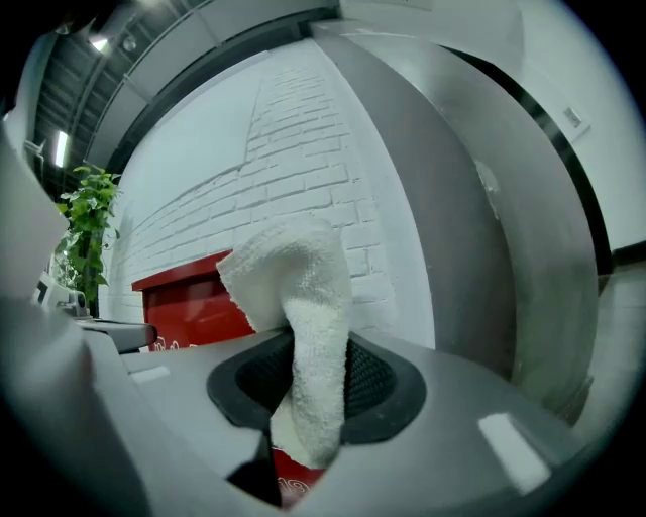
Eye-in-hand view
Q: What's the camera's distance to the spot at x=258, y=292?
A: Somewhere near 9.3 centimetres.
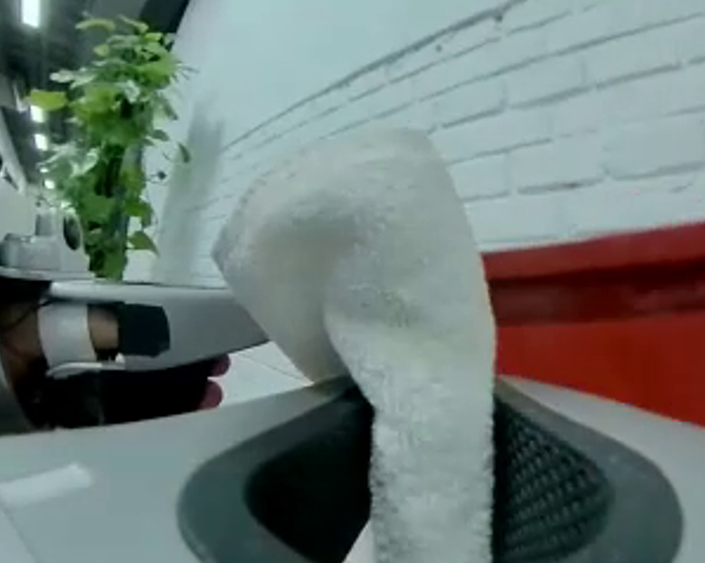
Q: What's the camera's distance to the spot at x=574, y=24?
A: Somewhere near 33.4 centimetres.
